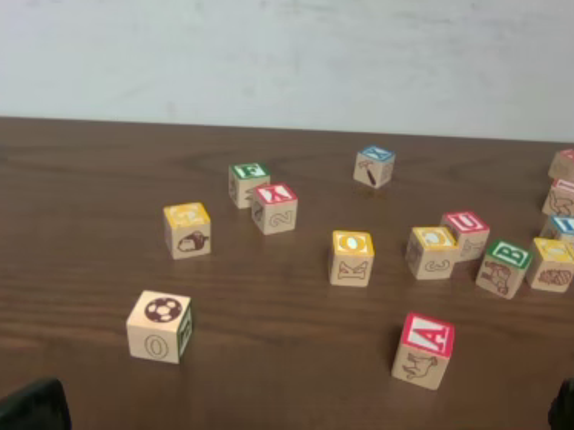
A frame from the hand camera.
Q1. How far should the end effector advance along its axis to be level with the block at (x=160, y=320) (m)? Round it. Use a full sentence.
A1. Moving straight along its axis, the tool tip reaches the level of the block at (x=160, y=320) after 0.17 m.

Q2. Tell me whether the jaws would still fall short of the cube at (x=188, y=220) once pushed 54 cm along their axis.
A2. no

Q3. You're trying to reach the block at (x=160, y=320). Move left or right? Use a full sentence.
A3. With respect to the fingers, the block at (x=160, y=320) is located on the left.

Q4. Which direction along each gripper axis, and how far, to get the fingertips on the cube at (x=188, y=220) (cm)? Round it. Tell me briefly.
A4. Move 9 cm left, 9 cm down and 27 cm forward.

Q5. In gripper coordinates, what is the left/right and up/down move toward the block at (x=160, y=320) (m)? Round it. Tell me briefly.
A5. Move the gripper 0.08 m left and 0.10 m down.

